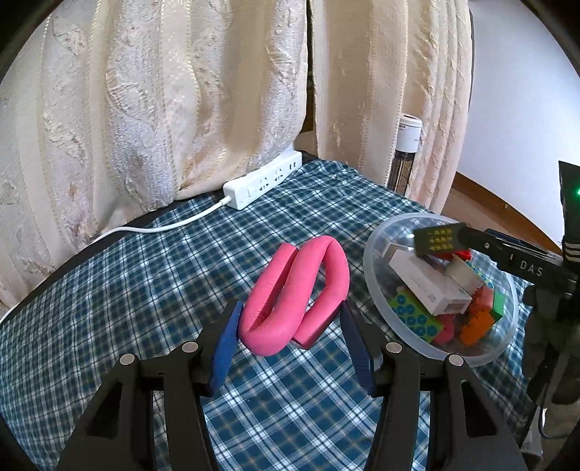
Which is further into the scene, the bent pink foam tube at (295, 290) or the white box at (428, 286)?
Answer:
white box
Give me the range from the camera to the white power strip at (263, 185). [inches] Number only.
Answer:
15
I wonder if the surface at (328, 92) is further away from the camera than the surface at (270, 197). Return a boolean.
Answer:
True
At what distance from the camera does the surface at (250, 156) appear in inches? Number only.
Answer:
13
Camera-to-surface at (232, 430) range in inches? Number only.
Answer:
5
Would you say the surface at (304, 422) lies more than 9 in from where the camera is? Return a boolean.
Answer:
False
